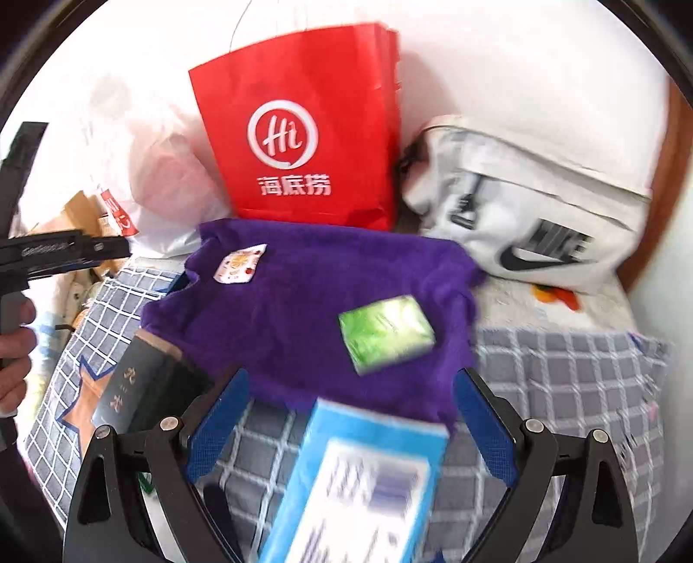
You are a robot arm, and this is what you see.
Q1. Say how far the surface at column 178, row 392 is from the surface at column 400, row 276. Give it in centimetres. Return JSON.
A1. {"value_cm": 26.1}

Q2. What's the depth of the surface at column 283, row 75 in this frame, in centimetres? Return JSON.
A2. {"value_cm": 19.2}

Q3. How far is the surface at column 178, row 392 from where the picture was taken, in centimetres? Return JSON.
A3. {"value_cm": 19.5}

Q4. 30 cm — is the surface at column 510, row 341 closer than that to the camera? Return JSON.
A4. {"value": true}

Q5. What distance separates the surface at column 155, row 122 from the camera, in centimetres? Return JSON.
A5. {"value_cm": 22.2}

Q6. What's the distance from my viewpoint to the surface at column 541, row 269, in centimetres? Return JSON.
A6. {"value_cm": 25.8}

